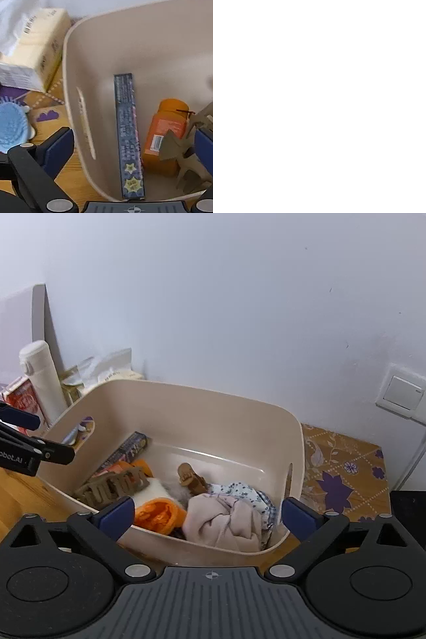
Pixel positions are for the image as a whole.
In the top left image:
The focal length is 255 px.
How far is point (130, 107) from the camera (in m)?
0.307
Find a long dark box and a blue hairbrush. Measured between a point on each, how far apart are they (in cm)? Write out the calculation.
Long dark box: at (129, 138), depth ≈ 28.0 cm
Blue hairbrush: at (8, 126), depth ≈ 29.7 cm
Difference in the image plane ≈ 15.8 cm
Depth difference = 29.7 - 28.0 = 1.7 cm
Total distance = √(difference in the image plane² + depth difference²) = √(15.8² + 1.7²) = 15.9 cm
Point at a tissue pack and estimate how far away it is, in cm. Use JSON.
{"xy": [30, 49], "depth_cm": 31.9}
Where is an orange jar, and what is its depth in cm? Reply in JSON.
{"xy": [166, 124], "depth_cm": 26.1}
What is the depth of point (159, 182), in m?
0.272
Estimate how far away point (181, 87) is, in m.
0.349
